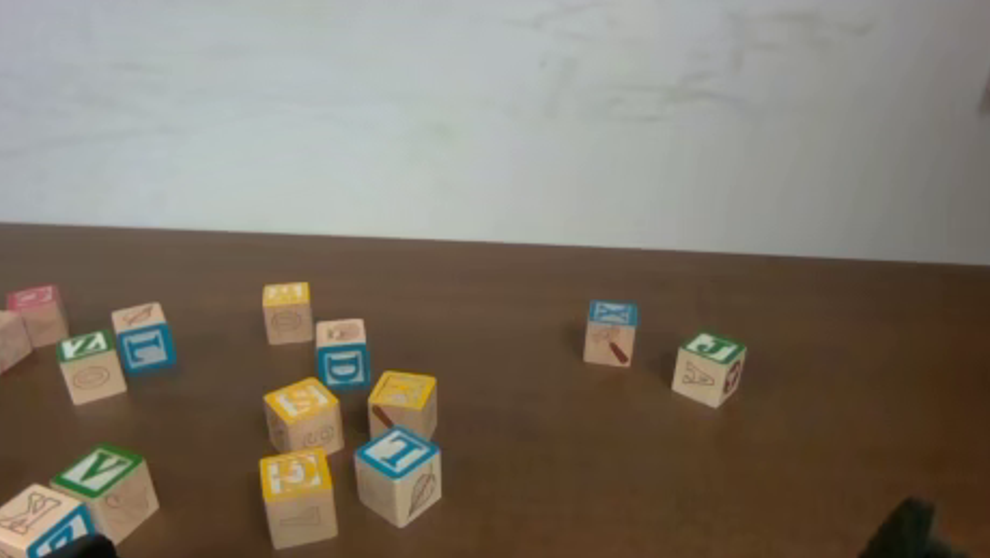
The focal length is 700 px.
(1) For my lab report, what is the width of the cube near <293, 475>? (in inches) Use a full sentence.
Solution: To fit around the cube near <293, 475>, the fingers should spread 1.1in.
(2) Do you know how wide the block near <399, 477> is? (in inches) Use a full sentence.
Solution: From the image, the width of the block near <399, 477> is estimated at 1.8in.
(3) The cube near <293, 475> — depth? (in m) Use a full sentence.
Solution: From the viewpoint of this photo, the cube near <293, 475> is 0.318m away.
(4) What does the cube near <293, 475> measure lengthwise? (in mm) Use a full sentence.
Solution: Taking its longest dimension, the cube near <293, 475> measures about 41mm.
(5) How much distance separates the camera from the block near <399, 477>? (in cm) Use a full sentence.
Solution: The block near <399, 477> is at a depth of 31.6cm.
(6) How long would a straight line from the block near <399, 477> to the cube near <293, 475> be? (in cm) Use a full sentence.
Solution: The segment joining the block near <399, 477> and the cube near <293, 475> has a length of 4.8cm.
